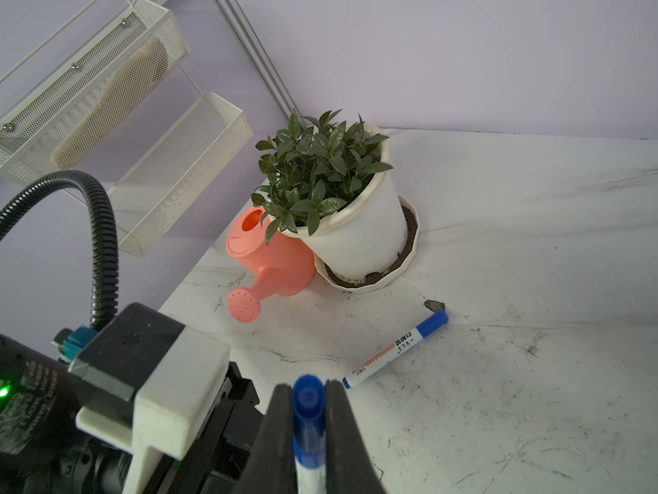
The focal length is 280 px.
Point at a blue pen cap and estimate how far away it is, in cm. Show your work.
Position in the image: (309, 388)
Edge pixels: (308, 374), (310, 467)
Apparent size = sqrt((310 - 308)^2 + (467 - 374)^2) = 93 px
True size: about 3.2 cm
Depth = focal length * true size / apparent size = 280 * 3.2 / 93 = 9.6 cm
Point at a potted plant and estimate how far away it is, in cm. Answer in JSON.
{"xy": [330, 203], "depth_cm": 25.8}
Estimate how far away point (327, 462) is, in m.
0.069
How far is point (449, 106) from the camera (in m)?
0.435
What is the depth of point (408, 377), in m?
0.301
